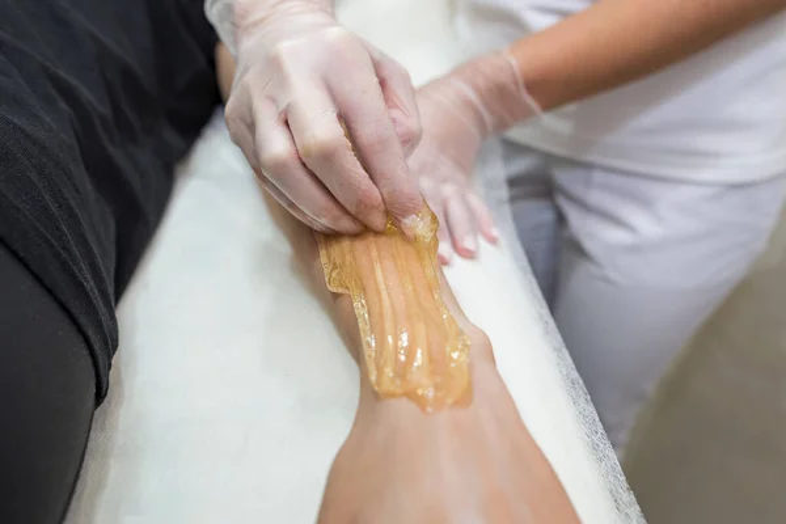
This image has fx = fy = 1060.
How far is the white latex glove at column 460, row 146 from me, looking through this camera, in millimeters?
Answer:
Roughly 873mm from the viewpoint.
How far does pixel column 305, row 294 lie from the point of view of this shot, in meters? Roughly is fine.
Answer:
About 0.78m.
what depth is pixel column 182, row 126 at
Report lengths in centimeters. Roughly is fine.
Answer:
Maybe 91cm.
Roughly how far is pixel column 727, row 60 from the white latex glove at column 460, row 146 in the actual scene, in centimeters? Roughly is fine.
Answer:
About 22cm apart.
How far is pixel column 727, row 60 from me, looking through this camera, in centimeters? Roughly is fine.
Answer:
84cm.
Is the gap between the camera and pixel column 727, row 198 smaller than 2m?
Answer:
yes
